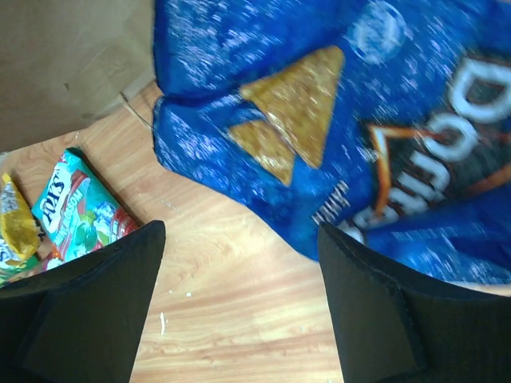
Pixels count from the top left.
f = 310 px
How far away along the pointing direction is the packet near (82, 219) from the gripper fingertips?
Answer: ~11.6 centimetres
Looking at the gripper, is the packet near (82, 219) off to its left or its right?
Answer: left
